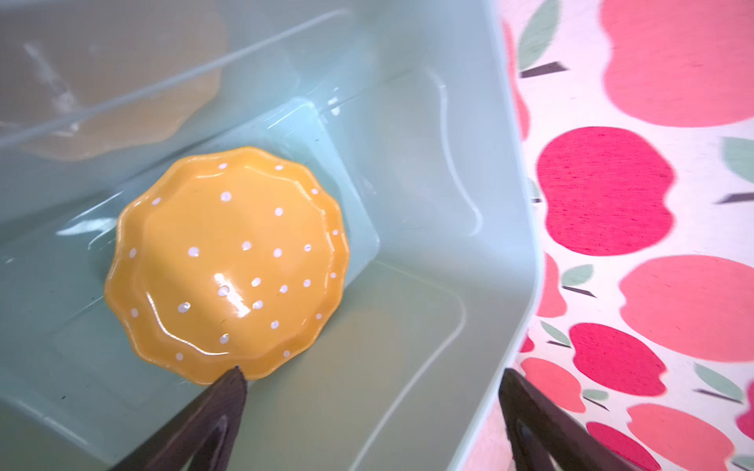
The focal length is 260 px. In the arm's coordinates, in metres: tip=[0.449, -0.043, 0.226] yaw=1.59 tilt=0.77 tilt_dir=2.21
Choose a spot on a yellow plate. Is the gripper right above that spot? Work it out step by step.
Yellow plate: pixel (224, 285)
Where the gripper would land: (240, 283)
Offset right in the image ≈ -0.013 m
Offset up in the image ≈ 0.000 m
Image right, in the arm's axes = (cos(yaw), sin(yaw)) = (cos(1.59), sin(1.59)) = (-0.019, 1.000)
Image up, in the arm's axes = (-sin(yaw), cos(yaw)) = (-1.000, -0.019)
Move = offset right · image right + offset up · image up = -0.013 · (-0.019, 1.000) + 0.000 · (-1.000, -0.019) = (0.000, -0.013) m
Target = tip + move = (0.449, -0.043) + (0.000, -0.013) = (0.449, -0.056) m
Length of the move = √(0.000² + (-0.013)²) = 0.013 m
Lined up (within 0.02 m)? 0.013 < 0.02, so yes
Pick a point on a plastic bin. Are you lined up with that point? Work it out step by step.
Plastic bin: pixel (365, 89)
Where the gripper would land: (240, 283)
Offset right in the image ≈ 0.083 m
Offset up in the image ≈ 0.156 m
Image right, in the arm's axes = (cos(yaw), sin(yaw)) = (cos(1.59), sin(1.59)) = (-0.019, 1.000)
Image up, in the arm's axes = (-sin(yaw), cos(yaw)) = (-1.000, -0.019)
Move = offset right · image right + offset up · image up = 0.083 · (-0.019, 1.000) + 0.156 · (-1.000, -0.019) = (-0.158, 0.080) m
Target = tip + move = (0.449, -0.043) + (-0.158, 0.080) = (0.291, 0.037) m
Length of the move = √((-0.158)² + 0.080²) = 0.177 m
Lined up (within 0.02 m)? 0.177 ≥ 0.02, so no
